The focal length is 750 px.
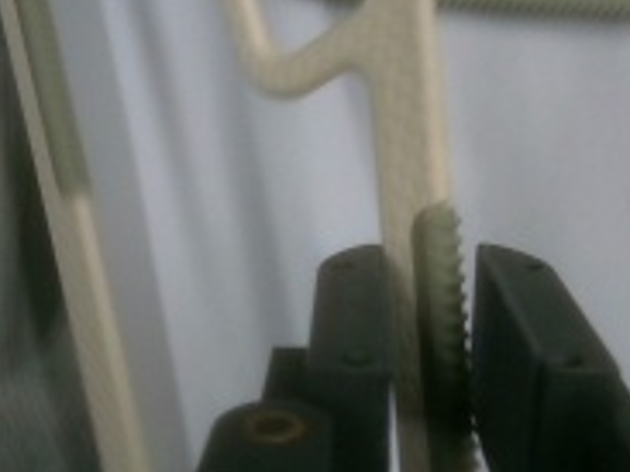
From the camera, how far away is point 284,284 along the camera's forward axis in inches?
6.19

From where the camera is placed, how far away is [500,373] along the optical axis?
0.247 feet

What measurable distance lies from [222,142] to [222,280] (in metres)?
0.03

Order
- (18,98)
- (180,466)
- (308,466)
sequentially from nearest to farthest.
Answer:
1. (308,466)
2. (180,466)
3. (18,98)

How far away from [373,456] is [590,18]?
13.5cm

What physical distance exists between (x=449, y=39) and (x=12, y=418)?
14.5 cm

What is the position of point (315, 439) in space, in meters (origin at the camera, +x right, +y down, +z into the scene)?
(0.000, 0.017, 0.062)

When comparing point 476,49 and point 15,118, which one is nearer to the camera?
point 476,49

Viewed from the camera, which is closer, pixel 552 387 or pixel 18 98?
pixel 552 387

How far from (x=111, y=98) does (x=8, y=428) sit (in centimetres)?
9.3

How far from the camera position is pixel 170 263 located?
158 mm

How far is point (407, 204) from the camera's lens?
0.277 ft

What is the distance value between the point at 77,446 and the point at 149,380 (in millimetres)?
58

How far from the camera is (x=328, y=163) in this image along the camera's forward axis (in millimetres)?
162

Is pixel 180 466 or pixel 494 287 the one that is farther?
pixel 180 466

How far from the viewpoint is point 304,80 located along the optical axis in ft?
0.52

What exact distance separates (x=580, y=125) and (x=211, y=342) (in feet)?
0.31

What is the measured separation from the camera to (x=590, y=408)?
65 millimetres

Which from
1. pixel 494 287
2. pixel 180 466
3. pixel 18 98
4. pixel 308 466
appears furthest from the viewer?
pixel 18 98

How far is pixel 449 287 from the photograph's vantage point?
0.273 feet

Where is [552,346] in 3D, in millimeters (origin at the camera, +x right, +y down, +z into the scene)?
(22, 10, 68)

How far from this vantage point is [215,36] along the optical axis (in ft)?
0.55

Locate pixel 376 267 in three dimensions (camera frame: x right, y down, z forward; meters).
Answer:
(0.007, 0.004, 0.087)
